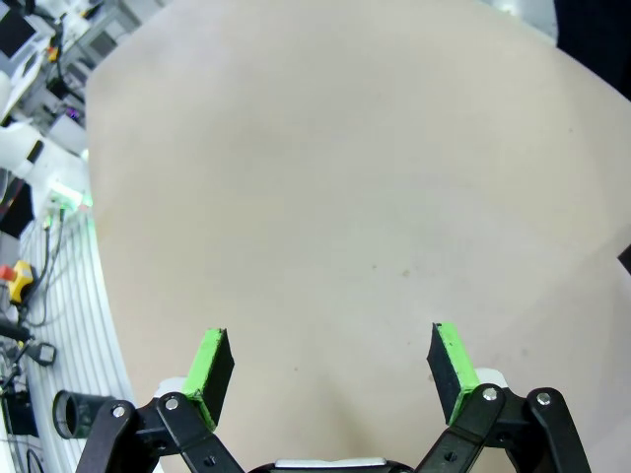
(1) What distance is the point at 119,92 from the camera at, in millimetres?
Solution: Approximately 598 millimetres
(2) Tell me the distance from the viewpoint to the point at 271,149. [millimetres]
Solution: Approximately 377 millimetres
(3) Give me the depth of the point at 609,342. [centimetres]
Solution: Approximately 19.6 centimetres
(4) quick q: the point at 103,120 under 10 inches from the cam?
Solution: No
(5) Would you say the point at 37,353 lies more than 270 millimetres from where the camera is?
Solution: Yes
